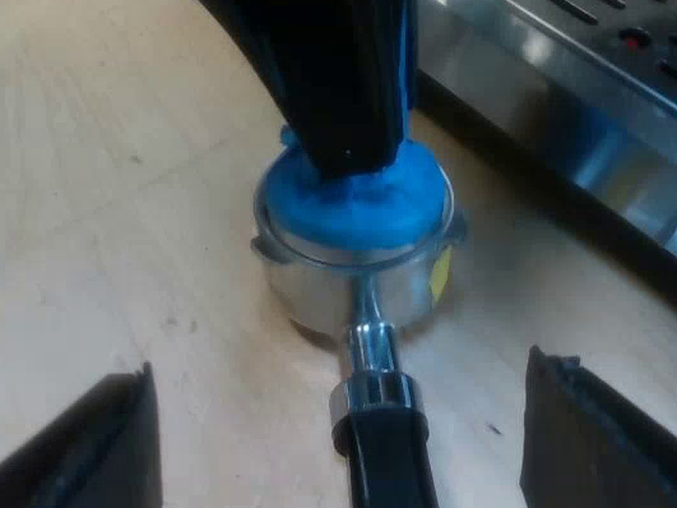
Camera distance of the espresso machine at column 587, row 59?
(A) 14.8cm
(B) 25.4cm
B
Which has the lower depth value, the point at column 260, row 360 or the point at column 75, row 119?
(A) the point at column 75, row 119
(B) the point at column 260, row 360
B
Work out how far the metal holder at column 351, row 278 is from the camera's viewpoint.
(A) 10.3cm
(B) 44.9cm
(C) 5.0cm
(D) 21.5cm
D
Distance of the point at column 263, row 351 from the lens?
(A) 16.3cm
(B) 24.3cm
B
